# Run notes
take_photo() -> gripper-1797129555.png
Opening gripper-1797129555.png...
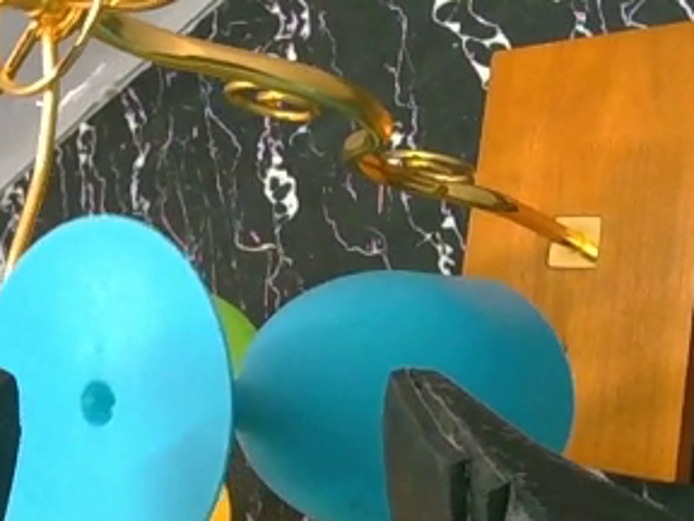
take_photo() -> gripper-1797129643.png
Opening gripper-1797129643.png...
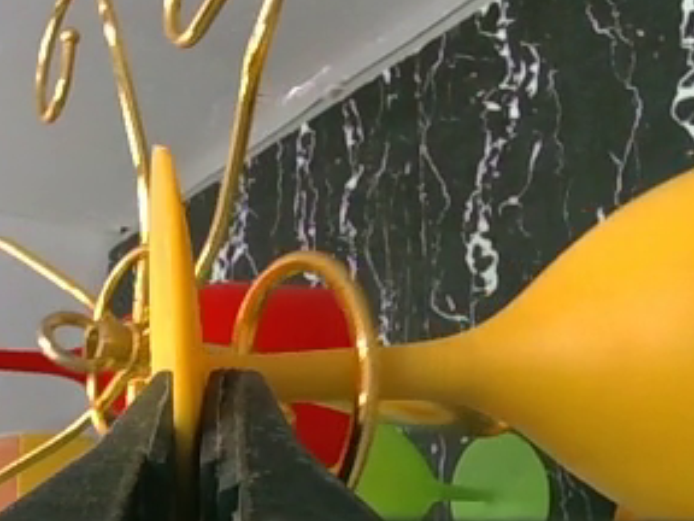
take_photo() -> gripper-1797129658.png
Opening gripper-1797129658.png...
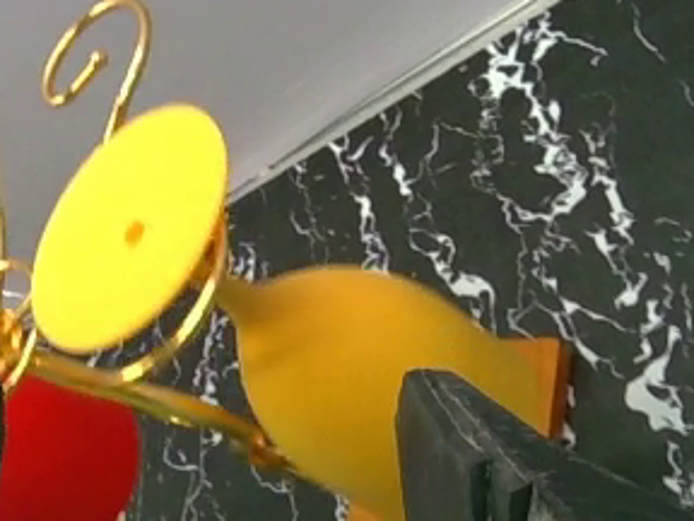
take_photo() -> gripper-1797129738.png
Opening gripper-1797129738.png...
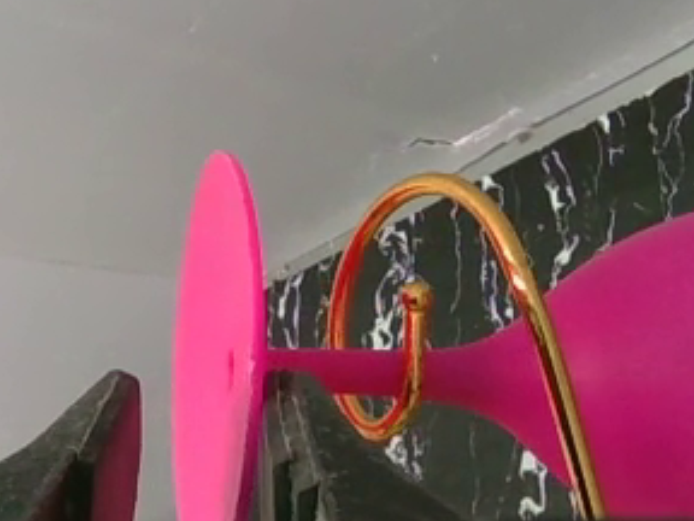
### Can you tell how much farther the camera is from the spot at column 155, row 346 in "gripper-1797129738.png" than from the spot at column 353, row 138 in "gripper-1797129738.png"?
Around 0.249 meters.

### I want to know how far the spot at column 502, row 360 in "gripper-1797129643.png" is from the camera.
Around 0.165 meters.

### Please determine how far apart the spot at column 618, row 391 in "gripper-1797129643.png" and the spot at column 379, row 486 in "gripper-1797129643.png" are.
Around 0.337 meters.

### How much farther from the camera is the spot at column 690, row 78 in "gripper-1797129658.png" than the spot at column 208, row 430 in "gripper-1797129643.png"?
0.460 meters.

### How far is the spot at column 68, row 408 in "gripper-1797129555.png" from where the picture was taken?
Around 0.187 meters.

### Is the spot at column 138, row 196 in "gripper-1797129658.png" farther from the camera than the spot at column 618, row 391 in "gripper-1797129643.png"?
Yes.

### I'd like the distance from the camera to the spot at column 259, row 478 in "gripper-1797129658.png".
Around 0.640 meters.

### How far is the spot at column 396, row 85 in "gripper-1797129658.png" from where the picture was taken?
Around 0.721 meters.

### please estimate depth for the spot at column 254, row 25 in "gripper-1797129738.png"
Around 0.560 meters.

